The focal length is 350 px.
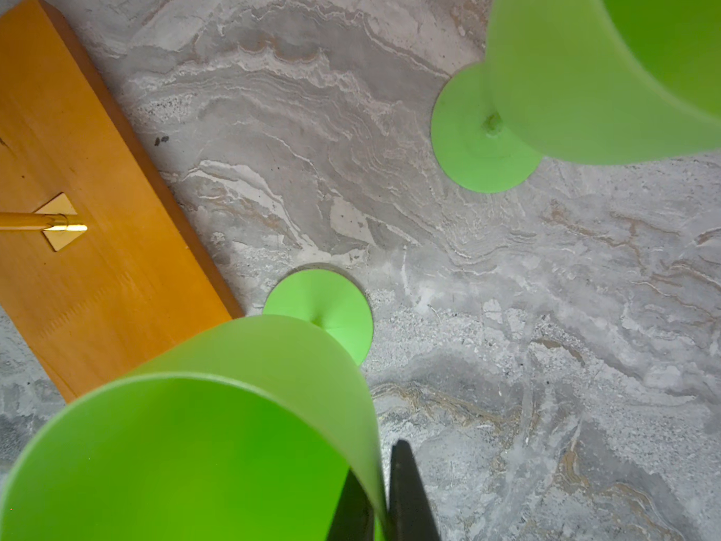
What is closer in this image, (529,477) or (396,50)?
(396,50)

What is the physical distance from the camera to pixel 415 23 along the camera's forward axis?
8.52 inches

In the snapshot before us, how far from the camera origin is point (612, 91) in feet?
0.227

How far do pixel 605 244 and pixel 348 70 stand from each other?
0.198 meters

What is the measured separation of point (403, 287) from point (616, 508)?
0.702 feet

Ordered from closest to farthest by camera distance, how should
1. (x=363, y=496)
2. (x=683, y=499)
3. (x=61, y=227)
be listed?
(x=363, y=496), (x=61, y=227), (x=683, y=499)

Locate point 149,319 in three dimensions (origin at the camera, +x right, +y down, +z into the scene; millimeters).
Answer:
(-131, 28, 226)

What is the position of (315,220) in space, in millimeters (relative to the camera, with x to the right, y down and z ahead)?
(-29, -31, 233)

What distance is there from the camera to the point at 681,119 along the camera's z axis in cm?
6.4

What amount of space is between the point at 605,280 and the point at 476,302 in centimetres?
8.8

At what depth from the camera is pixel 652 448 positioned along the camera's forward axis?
238mm

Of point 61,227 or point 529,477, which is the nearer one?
point 61,227

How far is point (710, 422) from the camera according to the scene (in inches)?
9.21

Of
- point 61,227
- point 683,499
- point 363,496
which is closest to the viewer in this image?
point 363,496

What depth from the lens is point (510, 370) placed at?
237mm

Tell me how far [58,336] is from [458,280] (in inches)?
10.16

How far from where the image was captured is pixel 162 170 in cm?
23.5

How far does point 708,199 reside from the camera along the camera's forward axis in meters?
0.218

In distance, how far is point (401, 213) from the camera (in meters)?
0.230

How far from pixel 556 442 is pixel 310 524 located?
0.657 feet

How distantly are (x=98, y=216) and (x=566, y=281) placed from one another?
299 mm

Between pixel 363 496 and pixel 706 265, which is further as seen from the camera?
pixel 706 265

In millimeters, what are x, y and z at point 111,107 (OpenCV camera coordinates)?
(-152, -94, 221)
